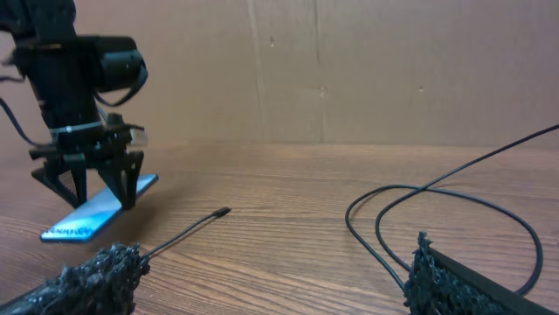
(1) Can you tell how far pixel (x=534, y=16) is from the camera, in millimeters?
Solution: Pixel (x=534, y=16) sits about 440 mm away.
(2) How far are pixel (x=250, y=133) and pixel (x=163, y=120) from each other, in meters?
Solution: Just about 0.270 m.
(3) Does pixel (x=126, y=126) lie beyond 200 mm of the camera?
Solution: Yes.
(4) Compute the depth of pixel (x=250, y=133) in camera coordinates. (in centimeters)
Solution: Looks like 71.6 cm.
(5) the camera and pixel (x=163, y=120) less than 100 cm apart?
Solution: Yes.
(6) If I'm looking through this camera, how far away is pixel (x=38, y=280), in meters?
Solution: Looks like 0.369 m.
